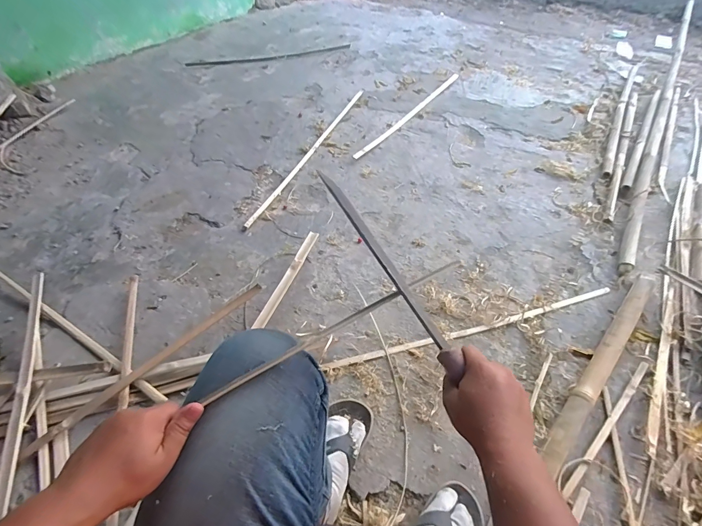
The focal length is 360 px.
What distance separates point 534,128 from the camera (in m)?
1.657

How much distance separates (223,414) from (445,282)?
2.527 feet

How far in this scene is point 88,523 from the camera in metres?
0.322

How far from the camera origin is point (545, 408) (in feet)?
2.639

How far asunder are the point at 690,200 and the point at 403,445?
133.1cm

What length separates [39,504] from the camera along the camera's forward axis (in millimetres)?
306

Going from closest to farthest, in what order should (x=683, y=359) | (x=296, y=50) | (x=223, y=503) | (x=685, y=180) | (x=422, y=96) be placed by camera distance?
(x=223, y=503) → (x=683, y=359) → (x=685, y=180) → (x=422, y=96) → (x=296, y=50)

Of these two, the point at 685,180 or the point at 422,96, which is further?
the point at 422,96

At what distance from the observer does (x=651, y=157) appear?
1402 mm

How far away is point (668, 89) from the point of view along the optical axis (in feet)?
5.911

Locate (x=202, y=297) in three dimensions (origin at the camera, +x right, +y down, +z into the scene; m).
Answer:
(-0.420, 0.098, 1.009)

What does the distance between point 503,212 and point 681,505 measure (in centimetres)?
85.8

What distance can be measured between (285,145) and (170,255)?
2.337 ft

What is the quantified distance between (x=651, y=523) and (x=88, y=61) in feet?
10.410

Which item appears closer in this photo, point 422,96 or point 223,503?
point 223,503

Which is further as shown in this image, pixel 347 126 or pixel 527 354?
pixel 347 126

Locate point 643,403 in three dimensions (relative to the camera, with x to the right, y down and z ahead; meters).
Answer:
(0.661, 0.319, 0.806)

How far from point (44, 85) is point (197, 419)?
251.6 centimetres

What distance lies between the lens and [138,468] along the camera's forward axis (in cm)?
34.9

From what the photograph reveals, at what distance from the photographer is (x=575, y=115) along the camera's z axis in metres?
1.714

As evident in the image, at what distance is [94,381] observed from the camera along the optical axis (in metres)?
0.861

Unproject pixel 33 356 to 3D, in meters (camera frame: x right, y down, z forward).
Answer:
(-0.762, 0.225, 0.856)

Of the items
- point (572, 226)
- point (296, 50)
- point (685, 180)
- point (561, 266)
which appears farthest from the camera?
point (296, 50)
